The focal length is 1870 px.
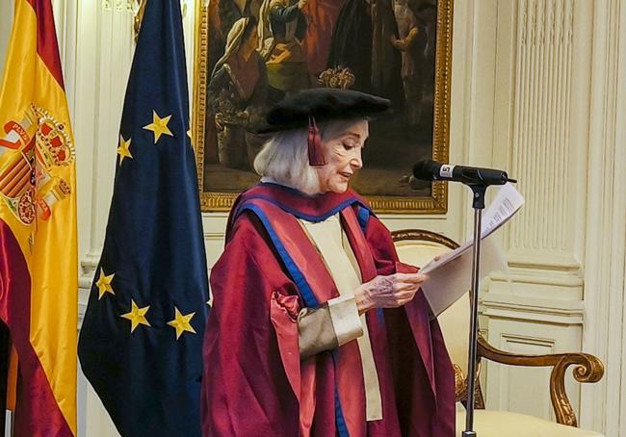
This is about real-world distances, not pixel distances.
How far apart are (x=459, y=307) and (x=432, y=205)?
64.8 inches

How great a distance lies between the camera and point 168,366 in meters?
6.73

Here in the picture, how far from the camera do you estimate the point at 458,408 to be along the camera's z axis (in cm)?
905

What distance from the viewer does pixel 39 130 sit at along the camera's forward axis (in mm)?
6339

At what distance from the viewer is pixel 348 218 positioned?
6215mm

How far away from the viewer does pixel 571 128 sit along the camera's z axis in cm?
925

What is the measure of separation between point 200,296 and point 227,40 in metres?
1.89

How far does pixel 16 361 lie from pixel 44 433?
10.7 inches

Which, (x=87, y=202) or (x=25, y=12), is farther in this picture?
(x=87, y=202)

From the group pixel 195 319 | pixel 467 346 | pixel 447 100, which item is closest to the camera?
pixel 195 319

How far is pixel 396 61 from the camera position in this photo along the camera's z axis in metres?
9.44

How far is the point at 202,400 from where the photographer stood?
581 centimetres

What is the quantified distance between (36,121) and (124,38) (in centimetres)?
147

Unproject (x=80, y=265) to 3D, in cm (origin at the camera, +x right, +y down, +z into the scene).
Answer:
(-95, 19, 770)

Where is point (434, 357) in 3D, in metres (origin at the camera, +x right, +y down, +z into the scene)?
(0.41, 0.47, 6.33)

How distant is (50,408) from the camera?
6348 millimetres

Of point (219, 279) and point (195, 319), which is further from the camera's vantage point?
point (195, 319)

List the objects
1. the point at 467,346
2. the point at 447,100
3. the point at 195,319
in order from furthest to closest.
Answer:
the point at 447,100 → the point at 467,346 → the point at 195,319

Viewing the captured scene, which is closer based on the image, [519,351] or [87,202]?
[87,202]

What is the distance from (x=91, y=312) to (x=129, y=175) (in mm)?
529

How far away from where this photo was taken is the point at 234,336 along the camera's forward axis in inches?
223

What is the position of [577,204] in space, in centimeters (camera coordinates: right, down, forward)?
(130, -7, 923)

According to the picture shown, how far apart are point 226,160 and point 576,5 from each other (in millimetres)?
2043
